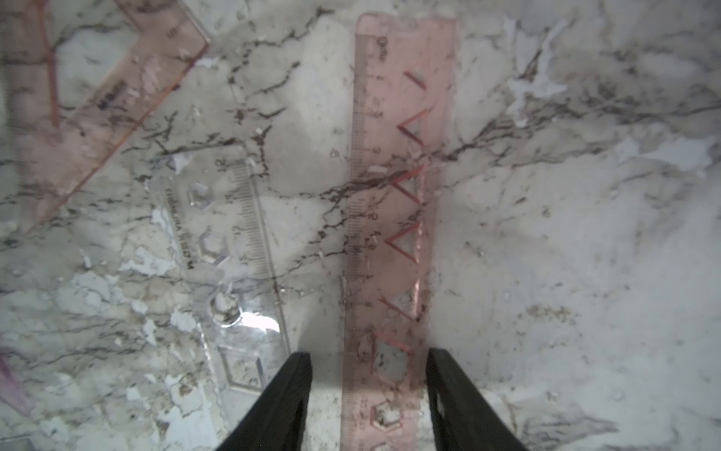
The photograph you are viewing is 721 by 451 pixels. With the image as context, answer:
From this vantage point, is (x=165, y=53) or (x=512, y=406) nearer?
(x=165, y=53)

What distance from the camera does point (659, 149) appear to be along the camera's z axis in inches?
3.23

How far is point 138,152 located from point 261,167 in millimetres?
40

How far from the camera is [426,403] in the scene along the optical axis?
101mm

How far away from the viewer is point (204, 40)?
0.076 m

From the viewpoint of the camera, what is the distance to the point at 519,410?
4.00 inches

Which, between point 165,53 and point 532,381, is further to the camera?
point 532,381

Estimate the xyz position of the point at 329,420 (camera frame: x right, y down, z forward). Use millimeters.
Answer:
(-13, 74, 102)

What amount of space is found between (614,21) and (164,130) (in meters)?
0.142

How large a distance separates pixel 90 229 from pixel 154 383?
0.194 feet

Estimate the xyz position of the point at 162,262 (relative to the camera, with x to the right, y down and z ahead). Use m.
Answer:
(-0.071, 0.013, 0.089)

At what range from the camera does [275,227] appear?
0.286 feet

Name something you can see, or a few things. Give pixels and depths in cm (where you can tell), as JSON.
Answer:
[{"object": "clear straight ruler", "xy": [241, 218]}, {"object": "straight pink ruler", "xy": [401, 156], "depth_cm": 8.2}]

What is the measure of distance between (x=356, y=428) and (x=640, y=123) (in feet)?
0.471

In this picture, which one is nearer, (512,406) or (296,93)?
(296,93)

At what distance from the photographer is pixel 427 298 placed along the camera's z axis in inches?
3.63

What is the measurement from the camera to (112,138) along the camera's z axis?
0.081m

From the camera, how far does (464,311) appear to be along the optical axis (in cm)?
9.3
